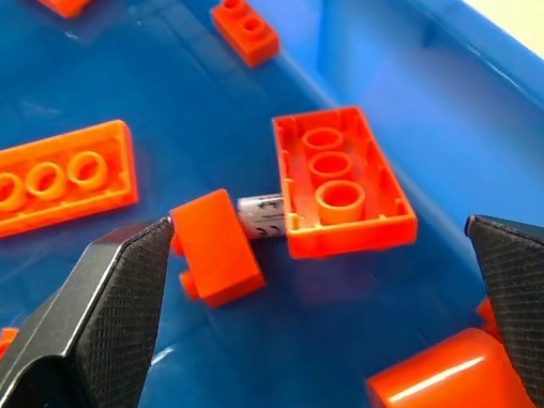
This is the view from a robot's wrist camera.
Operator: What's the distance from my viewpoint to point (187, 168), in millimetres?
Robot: Approx. 162 millimetres.
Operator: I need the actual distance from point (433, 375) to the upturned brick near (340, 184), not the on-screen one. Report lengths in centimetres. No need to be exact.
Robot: Approx. 6 centimetres.
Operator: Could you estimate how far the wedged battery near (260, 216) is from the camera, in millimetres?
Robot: Approx. 138 millimetres.
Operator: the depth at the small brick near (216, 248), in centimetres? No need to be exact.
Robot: Approx. 13 centimetres.
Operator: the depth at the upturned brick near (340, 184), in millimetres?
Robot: Approx. 124 millimetres.
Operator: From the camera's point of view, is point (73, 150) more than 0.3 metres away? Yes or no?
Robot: No.
